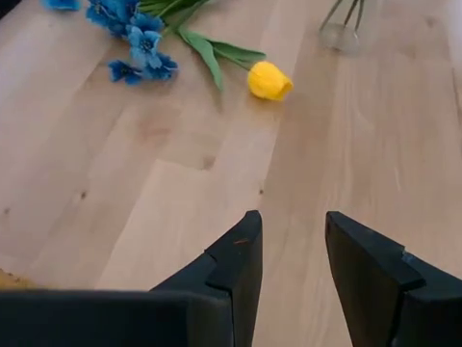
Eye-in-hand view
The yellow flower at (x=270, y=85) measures 0.041 m across.
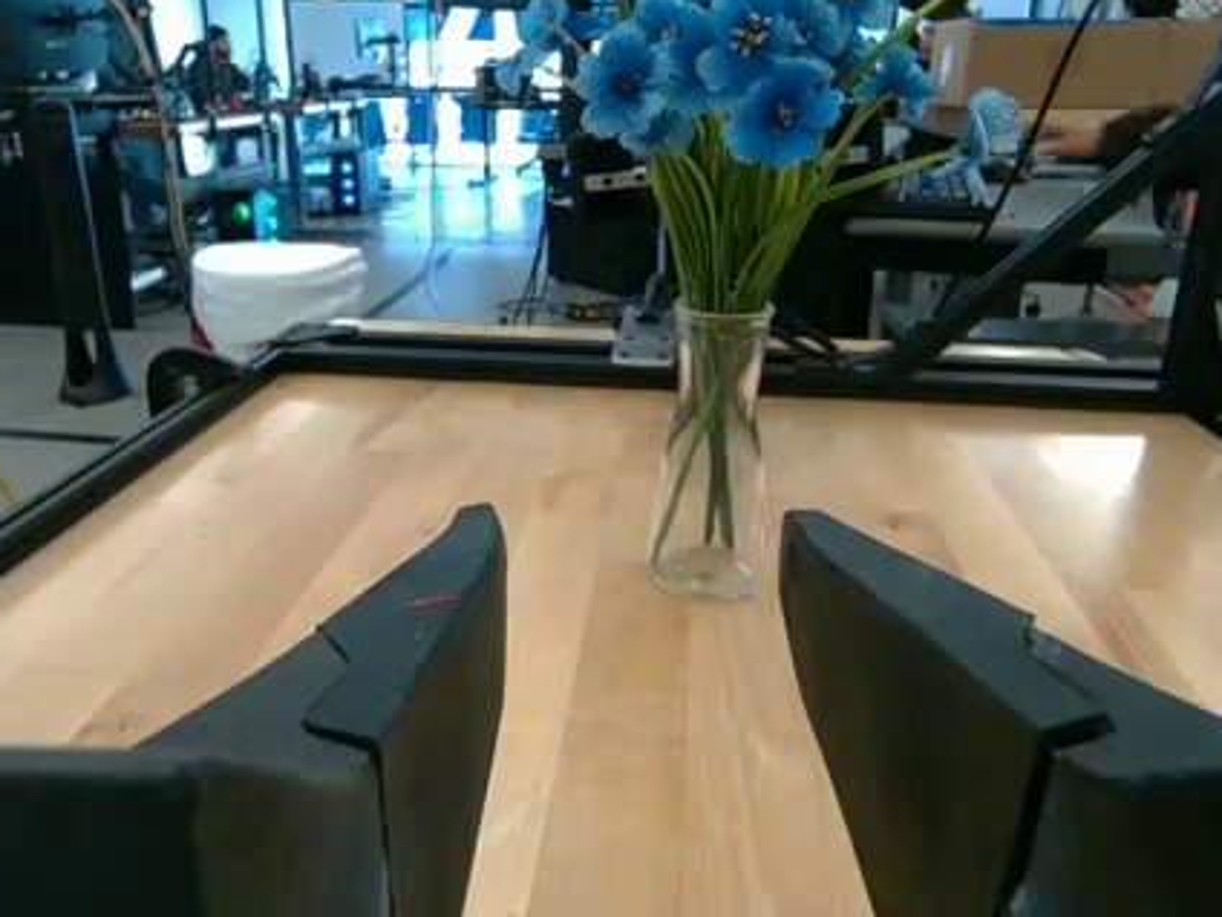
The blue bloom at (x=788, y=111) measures 0.038 m across.
